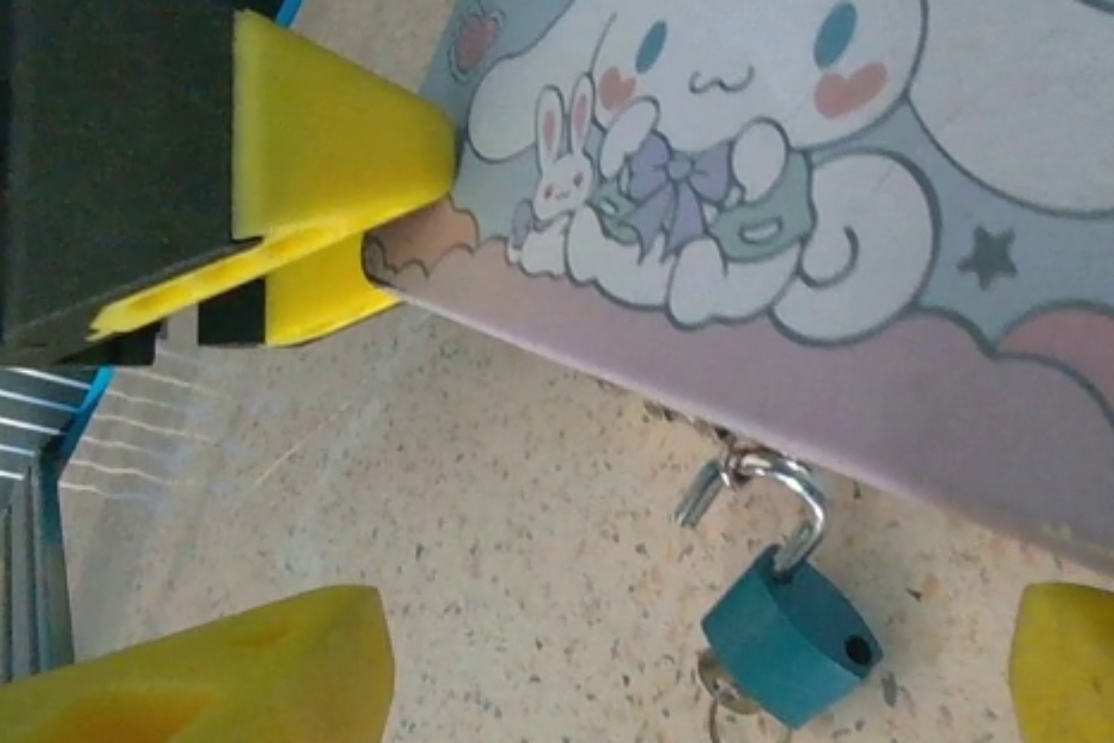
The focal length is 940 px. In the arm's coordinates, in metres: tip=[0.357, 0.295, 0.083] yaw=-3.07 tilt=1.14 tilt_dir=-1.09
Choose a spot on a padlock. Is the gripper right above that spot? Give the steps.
Padlock: pixel (790, 646)
Spot straight below the gripper: (701, 632)
Offset right in the picture ≈ -0.027 m (measured parallel to the ground, though from here the point appears right of the landing spot)
Offset up in the picture ≈ 0.008 m
Picture right, in the arm's axes = (cos(yaw), sin(yaw)) = (cos(-3.07), sin(-3.07)) = (-0.997, -0.072)
Picture up, in the arm's axes = (-sin(yaw), cos(yaw)) = (0.072, -0.997)
Move = offset right × picture right + offset up × picture up = -0.027 × (-0.997, -0.072) + 0.008 × (0.072, -0.997) = (0.027, -0.006) m
Goal = tip + move = (0.357, 0.295) + (0.027, -0.006) = (0.384, 0.289) m
Distance to move = √(0.027² + (-0.006)²) = 0.028 m
Lined up (within 0.02 m)? 0.028 ≥ 0.02, so no
